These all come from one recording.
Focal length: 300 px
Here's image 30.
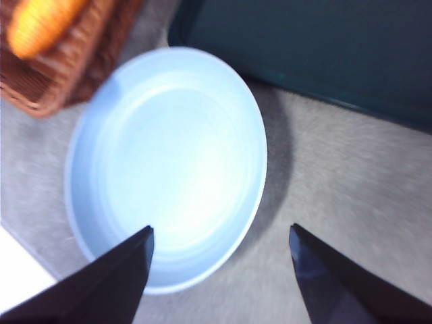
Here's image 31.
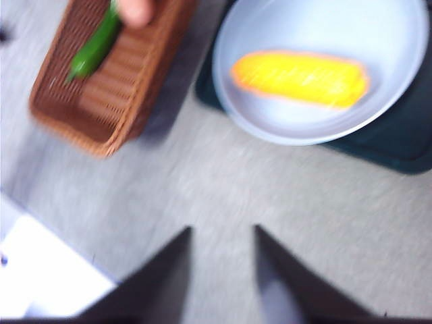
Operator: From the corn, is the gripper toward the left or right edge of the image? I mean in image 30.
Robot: right
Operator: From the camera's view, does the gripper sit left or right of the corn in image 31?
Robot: left
